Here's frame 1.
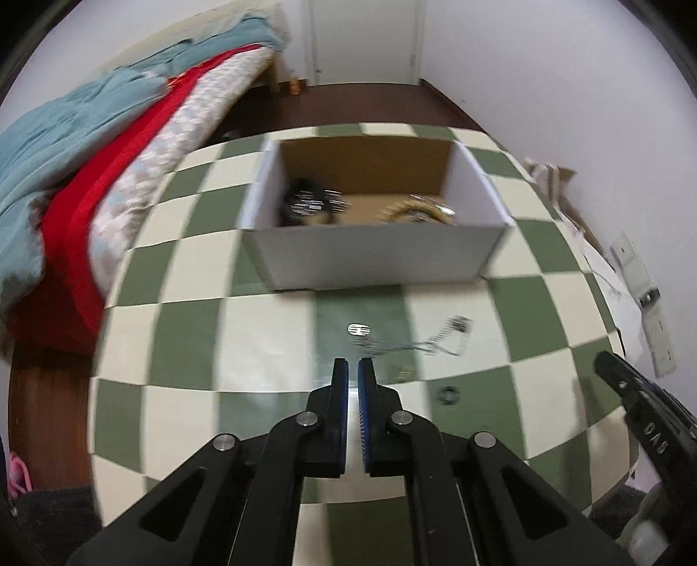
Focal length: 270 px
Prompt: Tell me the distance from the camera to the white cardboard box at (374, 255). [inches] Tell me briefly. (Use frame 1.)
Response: Approximately 6.9 inches.

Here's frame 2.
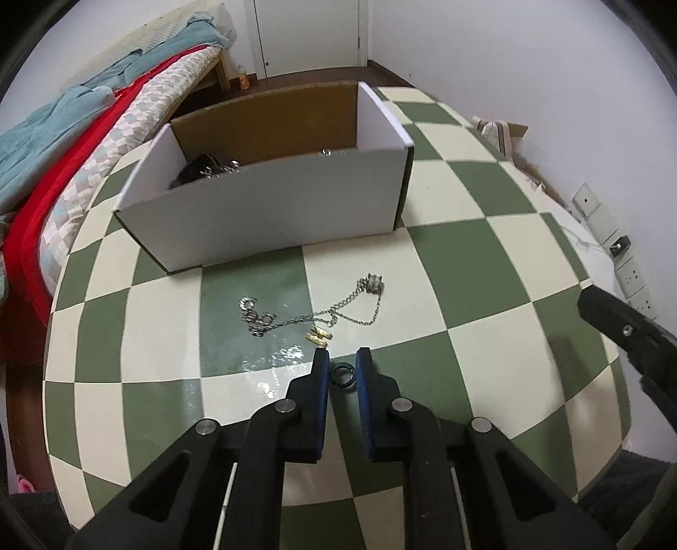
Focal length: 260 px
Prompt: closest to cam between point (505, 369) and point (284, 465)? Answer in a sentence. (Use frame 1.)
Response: Point (284, 465) is nearer the lens.

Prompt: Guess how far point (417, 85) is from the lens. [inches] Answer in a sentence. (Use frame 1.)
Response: It's about 66.4 inches away.

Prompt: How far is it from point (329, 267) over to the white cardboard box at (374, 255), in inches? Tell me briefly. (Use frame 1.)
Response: 1.3 inches

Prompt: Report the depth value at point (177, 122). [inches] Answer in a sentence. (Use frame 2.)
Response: Point (177, 122) sits about 6.3 inches away.

